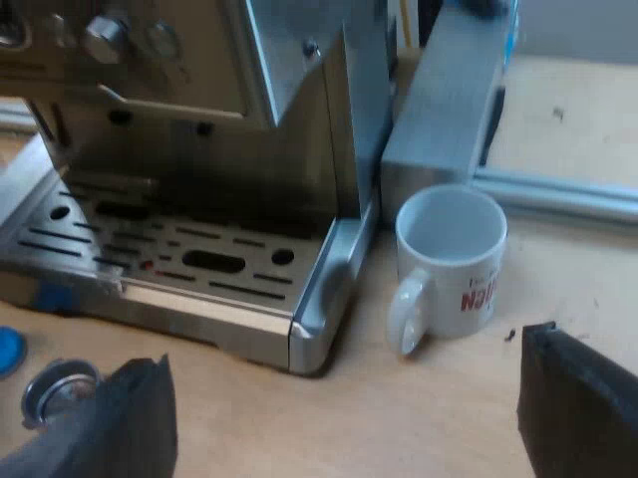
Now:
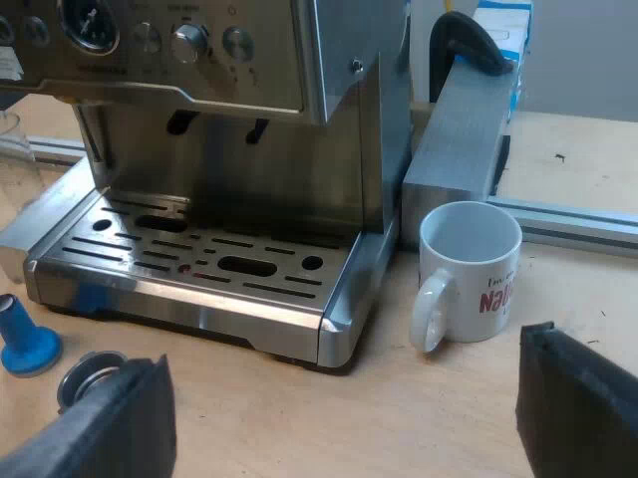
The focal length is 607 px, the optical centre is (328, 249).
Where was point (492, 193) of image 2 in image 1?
[482, 162]
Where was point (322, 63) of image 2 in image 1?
[264, 62]
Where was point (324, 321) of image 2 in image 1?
[294, 325]
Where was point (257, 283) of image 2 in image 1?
[224, 282]
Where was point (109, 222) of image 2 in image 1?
[67, 209]
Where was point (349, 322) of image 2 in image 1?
[322, 323]
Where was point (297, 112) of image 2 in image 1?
[240, 116]
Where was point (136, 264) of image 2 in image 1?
[96, 260]
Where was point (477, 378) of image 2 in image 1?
[459, 379]
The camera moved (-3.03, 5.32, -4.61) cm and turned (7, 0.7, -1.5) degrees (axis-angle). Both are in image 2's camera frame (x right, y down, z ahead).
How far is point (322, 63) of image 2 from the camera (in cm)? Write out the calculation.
Same point in image 1: (264, 62)
Lens distortion: small
With the camera's turn undone = (264, 62) rotated by (-7, -0.7, 1.5) degrees = (262, 139)
Parallax in y = 139 - 63 = 76 px
Pixels from centre = 139 - 249 = -110 px
Depth = (focal length * move down - pixels from centre * move ahead) / parallax = (607 * 5.32 - (-110) * (-4.61)) / 76 = (3229.24 - 507.1) / 76 = 2722.14 / 76 = 35.8 cm
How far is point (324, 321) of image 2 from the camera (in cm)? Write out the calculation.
Same point in image 1: (294, 325)
Lens distortion: small
With the camera's turn undone = (294, 325) rotated by (-7, -0.7, 1.5) degrees = (283, 401)
Parallax in y = 401 - 321 = 80 px
Pixels from centre = 401 - 249 = 152 px
Depth = (focal length * move down - pixels from centre * move ahead) / parallax = (607 * 5.32 - 152 * (-4.61)) / 80 = (3229.24 - (-700.72)) / 80 = 3929.96 / 80 = 49.1 cm
